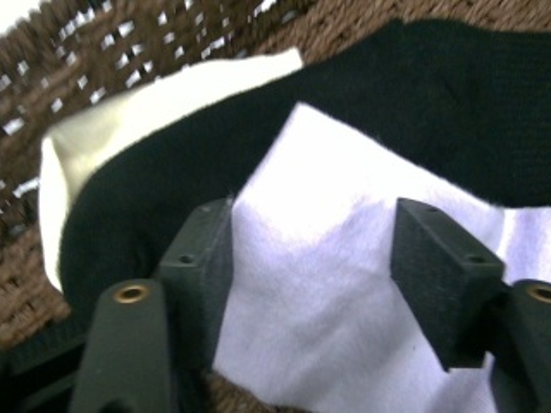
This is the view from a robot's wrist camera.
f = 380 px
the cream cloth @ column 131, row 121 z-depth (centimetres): 13
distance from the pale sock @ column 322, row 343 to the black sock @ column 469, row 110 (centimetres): 9
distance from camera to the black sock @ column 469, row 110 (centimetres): 13
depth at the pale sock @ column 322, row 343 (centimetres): 10
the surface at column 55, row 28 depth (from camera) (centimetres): 11
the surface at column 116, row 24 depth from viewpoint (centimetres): 12
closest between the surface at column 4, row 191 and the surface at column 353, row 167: surface at column 353, row 167
